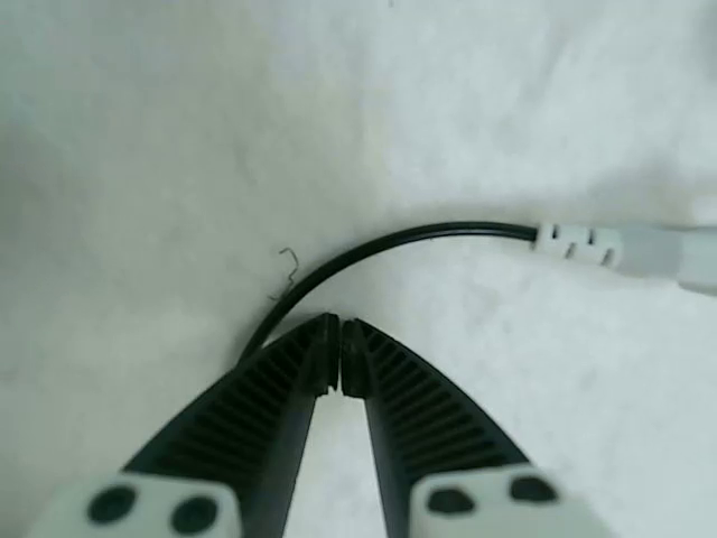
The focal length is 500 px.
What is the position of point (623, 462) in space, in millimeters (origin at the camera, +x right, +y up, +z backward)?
(69, -53, -139)

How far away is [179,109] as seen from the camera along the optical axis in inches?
4.31

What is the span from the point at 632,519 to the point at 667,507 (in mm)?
10

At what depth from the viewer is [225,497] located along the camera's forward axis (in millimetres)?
69

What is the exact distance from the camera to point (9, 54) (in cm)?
10.5

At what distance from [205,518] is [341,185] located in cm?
7.1

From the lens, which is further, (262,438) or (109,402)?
(109,402)

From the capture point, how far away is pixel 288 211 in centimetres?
11.6

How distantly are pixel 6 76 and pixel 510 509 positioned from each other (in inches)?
5.01

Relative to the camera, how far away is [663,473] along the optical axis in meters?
0.14

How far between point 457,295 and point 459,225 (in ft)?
0.06

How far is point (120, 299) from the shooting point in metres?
0.12

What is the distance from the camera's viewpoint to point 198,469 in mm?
79

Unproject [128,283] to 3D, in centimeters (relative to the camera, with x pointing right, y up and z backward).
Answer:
(-5.8, -0.3, -12.2)

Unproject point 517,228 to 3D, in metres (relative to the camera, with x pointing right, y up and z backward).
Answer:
(0.034, 0.009, -0.116)

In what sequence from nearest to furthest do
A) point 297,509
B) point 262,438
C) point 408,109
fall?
point 262,438, point 408,109, point 297,509

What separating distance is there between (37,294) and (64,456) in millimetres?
46

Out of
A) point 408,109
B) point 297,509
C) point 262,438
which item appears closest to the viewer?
point 262,438

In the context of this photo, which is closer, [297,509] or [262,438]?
[262,438]

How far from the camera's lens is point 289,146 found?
0.11m

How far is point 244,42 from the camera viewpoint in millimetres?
105

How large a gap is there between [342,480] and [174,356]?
5.6cm
